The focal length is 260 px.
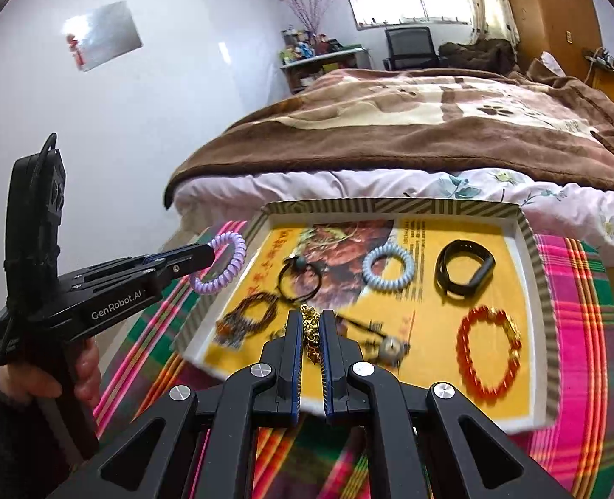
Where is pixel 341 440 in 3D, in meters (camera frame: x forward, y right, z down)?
(0.154, 0.025, 0.140)

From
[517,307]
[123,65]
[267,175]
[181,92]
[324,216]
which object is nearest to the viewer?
[517,307]

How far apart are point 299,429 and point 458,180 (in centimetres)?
45.0

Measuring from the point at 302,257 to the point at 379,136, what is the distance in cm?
48.3

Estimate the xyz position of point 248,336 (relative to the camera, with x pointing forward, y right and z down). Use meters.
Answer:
(0.243, -0.058, 0.086)

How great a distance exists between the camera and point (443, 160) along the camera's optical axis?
45.5 cm

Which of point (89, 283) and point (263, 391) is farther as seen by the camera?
point (89, 283)

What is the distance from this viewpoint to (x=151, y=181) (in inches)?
47.70

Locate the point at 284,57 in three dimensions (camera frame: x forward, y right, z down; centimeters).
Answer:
(195.8, -21.3, -179.8)

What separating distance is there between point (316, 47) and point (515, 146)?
2.326 m

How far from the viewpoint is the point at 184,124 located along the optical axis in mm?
1329

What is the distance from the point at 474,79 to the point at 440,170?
1218 mm

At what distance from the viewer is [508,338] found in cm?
15.9

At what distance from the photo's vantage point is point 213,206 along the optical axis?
66.3 centimetres

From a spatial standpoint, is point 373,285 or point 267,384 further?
point 373,285

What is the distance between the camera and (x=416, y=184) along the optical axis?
43.6 cm

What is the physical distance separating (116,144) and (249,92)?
44.81 inches

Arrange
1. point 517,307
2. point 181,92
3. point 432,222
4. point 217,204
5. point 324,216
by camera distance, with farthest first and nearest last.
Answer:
1. point 181,92
2. point 217,204
3. point 324,216
4. point 432,222
5. point 517,307

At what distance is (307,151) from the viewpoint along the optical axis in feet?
2.062

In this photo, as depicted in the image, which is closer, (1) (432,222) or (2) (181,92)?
(1) (432,222)

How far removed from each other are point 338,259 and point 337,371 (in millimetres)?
211

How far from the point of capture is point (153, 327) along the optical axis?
29.2 cm

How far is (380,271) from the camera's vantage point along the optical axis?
0.832 ft
